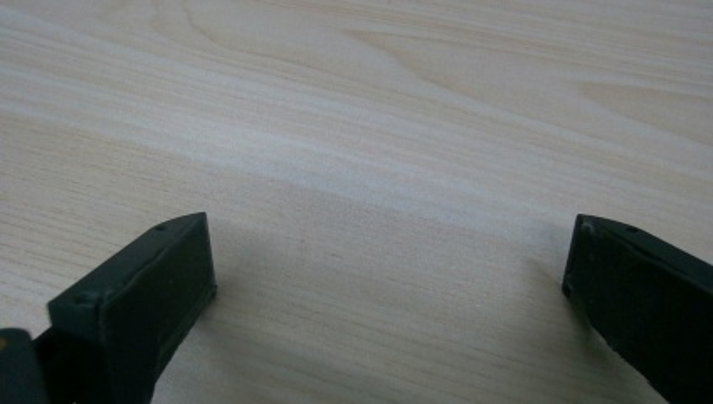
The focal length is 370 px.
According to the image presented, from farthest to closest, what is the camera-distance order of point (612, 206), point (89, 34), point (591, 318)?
point (89, 34) → point (612, 206) → point (591, 318)

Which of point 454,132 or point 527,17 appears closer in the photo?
point 454,132

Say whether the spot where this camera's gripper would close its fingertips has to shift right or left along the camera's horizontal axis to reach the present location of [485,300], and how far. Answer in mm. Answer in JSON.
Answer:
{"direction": "right", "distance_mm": 26}

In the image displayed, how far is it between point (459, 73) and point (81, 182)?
0.13m

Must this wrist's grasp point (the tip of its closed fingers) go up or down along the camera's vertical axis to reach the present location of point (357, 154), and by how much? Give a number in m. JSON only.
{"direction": "up", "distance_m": 0.022}

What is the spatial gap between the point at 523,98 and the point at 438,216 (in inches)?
2.26

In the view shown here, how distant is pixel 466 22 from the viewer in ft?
0.48

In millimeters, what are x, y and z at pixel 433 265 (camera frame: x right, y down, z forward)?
(21, 18, 102)

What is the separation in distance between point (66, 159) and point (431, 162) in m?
0.12

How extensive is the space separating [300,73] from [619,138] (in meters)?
0.11

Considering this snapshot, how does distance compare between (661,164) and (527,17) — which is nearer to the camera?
(661,164)

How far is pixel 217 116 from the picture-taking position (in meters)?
0.12

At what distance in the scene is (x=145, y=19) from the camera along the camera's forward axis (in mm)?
145

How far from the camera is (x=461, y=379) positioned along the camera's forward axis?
0.09 meters

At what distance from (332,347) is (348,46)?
107mm

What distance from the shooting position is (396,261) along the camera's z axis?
10.2cm

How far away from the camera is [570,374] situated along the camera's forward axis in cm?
9.0

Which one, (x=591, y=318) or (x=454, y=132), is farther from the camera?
(x=454, y=132)

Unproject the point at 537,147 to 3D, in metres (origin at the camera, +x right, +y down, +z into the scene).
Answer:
(0.059, -0.018, 0.119)

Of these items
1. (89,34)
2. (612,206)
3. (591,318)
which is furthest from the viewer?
(89,34)

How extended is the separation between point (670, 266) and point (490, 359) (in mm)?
45

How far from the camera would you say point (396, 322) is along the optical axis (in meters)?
0.10

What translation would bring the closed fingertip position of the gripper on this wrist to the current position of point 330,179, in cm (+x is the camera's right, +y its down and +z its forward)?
(-1.7, -1.3, 0.1)

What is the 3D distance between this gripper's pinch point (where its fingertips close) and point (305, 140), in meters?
0.04

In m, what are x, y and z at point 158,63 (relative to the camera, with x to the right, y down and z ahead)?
(-0.073, -0.051, 0.135)

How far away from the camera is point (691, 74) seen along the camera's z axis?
135 mm

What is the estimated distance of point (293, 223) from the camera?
107mm
